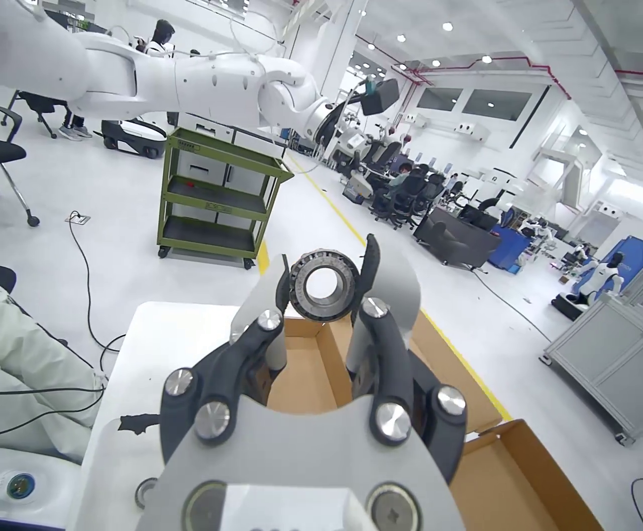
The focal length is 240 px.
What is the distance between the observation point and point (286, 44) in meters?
5.872

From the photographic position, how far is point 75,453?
1.682 feet

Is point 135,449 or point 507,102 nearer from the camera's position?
point 135,449

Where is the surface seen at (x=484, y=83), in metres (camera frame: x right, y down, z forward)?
(4.382, -4.436, 5.784)

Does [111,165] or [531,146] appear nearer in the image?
[111,165]

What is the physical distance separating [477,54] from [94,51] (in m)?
7.693

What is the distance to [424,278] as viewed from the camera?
2.701 metres

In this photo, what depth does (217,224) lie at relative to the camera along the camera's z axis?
1.844 m

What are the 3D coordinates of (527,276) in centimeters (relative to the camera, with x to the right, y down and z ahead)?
(398.3, 39.2, 425.7)

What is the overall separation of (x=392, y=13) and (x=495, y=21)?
88.50 inches

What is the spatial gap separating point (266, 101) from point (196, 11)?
23.838ft

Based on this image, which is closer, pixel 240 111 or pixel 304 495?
pixel 304 495

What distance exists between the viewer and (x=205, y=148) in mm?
1255

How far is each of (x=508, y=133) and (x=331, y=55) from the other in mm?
4558

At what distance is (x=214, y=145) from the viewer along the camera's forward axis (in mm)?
1455

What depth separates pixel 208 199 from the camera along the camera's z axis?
1.459 metres

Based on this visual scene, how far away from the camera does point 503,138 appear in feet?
18.183
